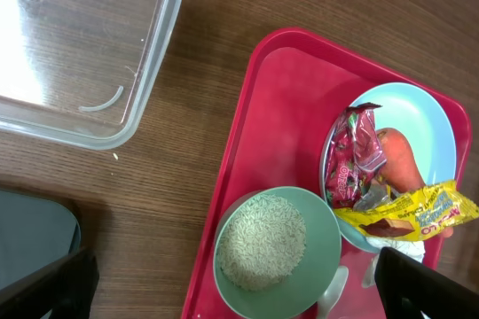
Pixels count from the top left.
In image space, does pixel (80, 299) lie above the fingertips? no
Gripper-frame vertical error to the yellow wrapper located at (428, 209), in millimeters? 73 millimeters down
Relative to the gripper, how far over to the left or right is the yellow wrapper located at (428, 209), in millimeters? 163 millimeters right
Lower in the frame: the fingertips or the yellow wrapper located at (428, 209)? the fingertips
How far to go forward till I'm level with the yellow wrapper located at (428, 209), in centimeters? 13.0 centimeters
